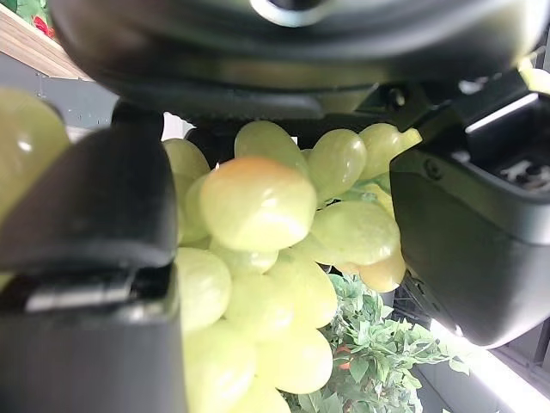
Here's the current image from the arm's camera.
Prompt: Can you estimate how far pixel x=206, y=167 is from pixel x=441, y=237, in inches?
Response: 3 in.

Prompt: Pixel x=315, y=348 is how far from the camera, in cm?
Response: 9 cm.

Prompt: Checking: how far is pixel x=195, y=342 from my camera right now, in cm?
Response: 7 cm.

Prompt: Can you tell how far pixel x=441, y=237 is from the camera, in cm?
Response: 7 cm.

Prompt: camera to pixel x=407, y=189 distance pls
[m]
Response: 0.08 m.

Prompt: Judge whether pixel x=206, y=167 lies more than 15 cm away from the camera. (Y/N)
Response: N.

